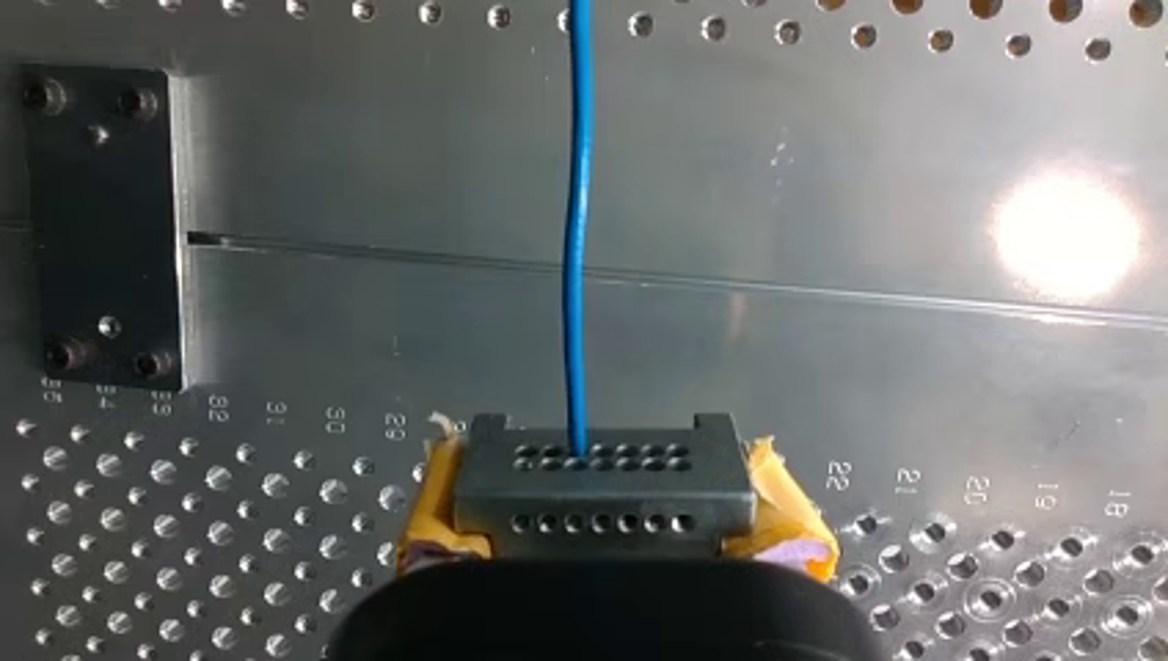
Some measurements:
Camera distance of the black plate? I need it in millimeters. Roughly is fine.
261 millimetres

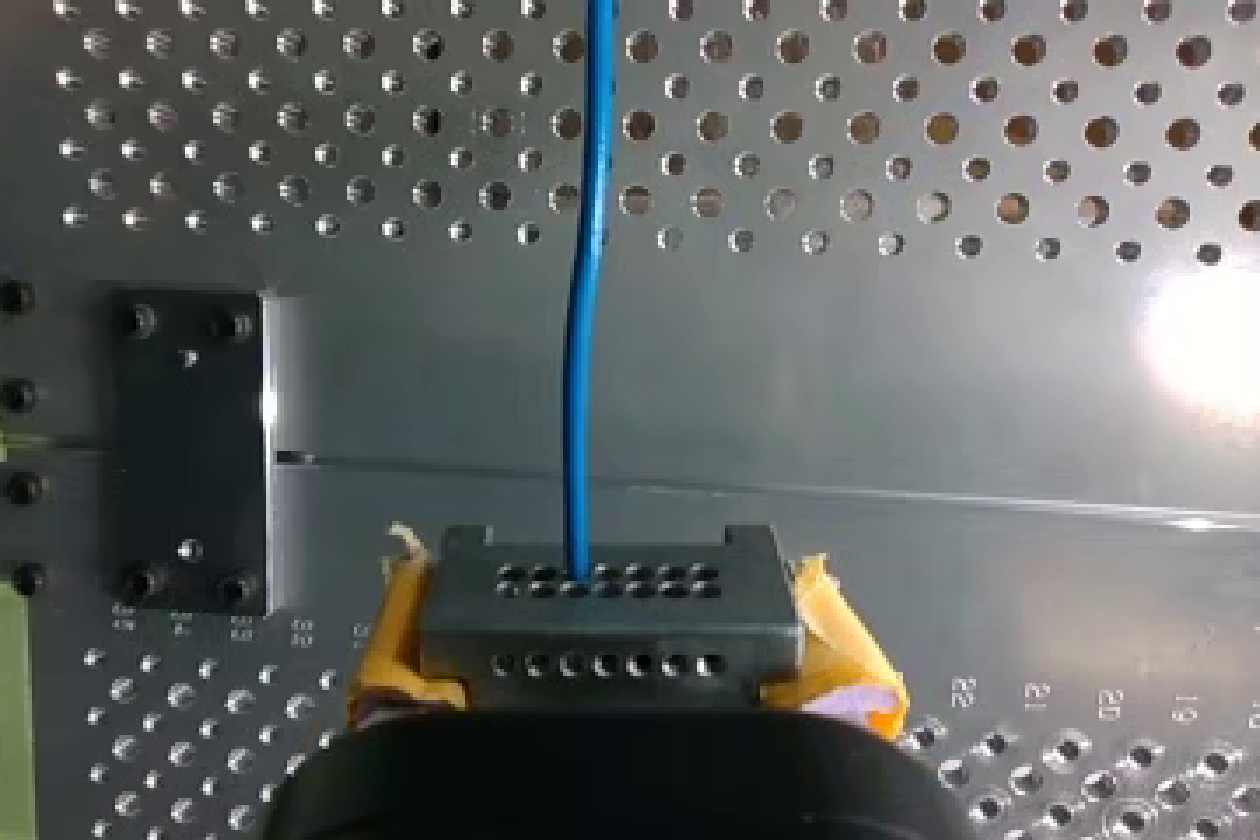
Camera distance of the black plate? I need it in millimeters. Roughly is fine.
322 millimetres

